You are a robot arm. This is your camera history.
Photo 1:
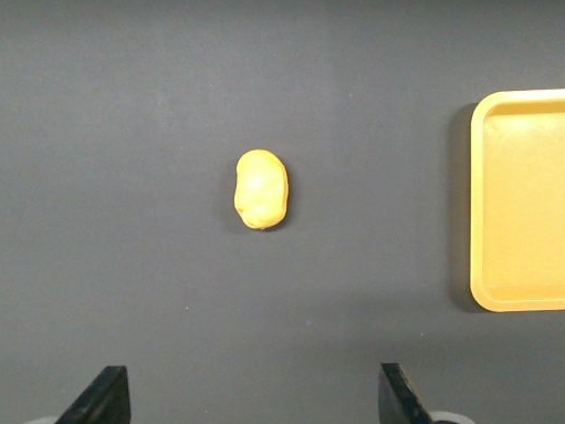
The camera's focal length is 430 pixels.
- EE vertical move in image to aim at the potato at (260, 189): up
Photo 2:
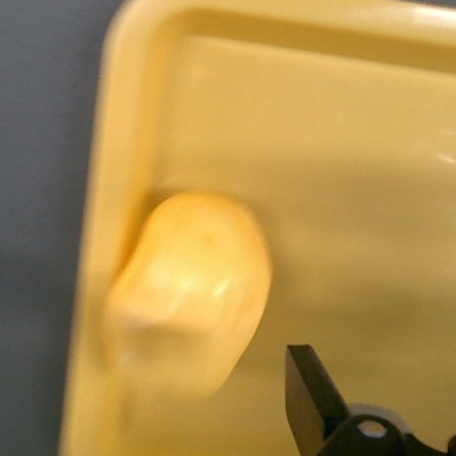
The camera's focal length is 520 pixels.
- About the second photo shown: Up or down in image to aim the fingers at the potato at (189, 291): up
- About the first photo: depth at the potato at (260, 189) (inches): 20
